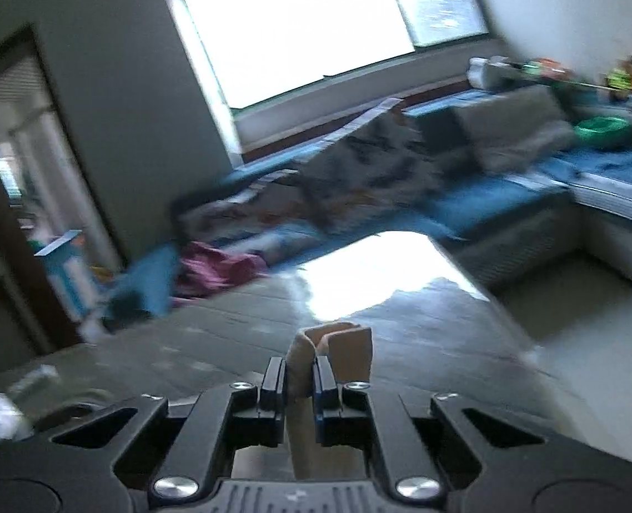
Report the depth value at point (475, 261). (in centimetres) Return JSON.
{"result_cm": 147.0}
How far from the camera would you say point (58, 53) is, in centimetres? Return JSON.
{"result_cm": 173.8}
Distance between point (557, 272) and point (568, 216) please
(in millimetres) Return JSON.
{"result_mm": 242}
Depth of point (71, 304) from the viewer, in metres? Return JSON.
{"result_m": 2.948}
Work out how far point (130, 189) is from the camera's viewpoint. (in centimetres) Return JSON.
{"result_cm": 205.9}
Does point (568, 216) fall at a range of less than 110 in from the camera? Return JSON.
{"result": true}
